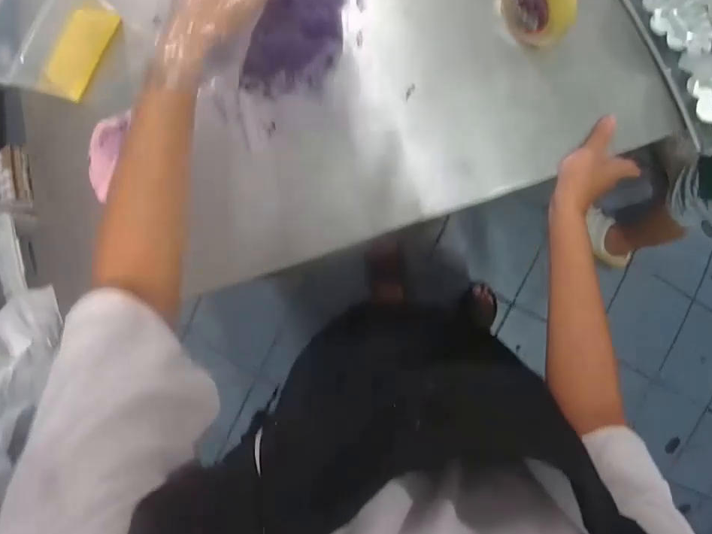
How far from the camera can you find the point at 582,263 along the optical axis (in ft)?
1.399

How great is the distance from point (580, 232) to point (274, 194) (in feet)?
1.109

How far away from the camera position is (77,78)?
0.533 meters

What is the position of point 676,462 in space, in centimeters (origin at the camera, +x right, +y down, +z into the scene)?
(119.0, 74.5, 129.8)

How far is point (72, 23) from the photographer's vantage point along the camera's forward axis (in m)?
0.529

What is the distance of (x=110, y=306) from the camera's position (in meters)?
0.275

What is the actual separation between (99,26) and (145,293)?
0.473 m

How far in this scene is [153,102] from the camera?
0.290 meters

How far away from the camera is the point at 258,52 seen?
482 millimetres

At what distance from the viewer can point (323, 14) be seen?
0.473 m

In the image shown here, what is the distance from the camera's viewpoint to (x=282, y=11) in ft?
1.461

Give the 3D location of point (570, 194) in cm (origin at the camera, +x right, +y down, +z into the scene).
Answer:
(22.4, -7.2, 44.1)

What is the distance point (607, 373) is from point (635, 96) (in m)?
0.317

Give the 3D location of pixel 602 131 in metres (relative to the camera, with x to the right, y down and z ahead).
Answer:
(0.276, -0.145, 0.447)

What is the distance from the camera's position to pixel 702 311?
1273 millimetres
